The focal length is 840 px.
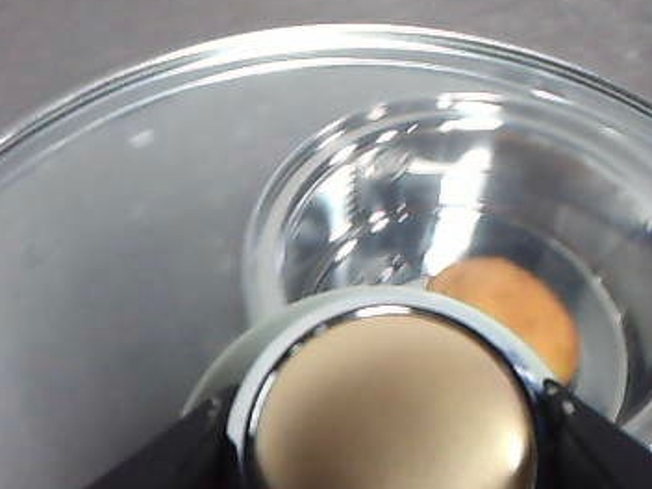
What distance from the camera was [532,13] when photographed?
726mm

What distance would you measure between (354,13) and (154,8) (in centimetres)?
17.1

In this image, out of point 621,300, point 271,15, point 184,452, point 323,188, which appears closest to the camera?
point 184,452

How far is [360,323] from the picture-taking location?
0.118 meters

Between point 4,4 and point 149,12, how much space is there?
12.1 cm

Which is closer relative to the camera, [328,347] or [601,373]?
[328,347]

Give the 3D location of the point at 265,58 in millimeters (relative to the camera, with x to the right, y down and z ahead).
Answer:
(-15, -47, 215)

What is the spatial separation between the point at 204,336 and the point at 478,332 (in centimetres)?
43.0

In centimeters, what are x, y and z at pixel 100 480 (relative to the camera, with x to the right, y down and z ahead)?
(-2.6, 2.7, 9.9)

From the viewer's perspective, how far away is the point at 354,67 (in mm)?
225

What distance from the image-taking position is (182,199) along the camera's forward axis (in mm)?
602

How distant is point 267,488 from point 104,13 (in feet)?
2.250

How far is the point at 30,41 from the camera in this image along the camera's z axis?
0.710 m

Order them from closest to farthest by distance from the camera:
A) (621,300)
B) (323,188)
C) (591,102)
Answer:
(591,102), (323,188), (621,300)

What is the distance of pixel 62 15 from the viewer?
2.390 feet

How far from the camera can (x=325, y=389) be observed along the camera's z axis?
112 mm

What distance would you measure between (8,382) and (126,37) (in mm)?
314

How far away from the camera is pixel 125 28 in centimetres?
71.8

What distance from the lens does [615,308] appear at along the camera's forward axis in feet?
1.515

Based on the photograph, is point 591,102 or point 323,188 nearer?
point 591,102

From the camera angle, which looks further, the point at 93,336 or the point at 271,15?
the point at 271,15

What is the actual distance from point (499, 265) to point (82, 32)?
17.47 inches

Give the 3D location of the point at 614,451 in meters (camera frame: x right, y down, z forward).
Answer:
(0.036, 0.026, 0.102)
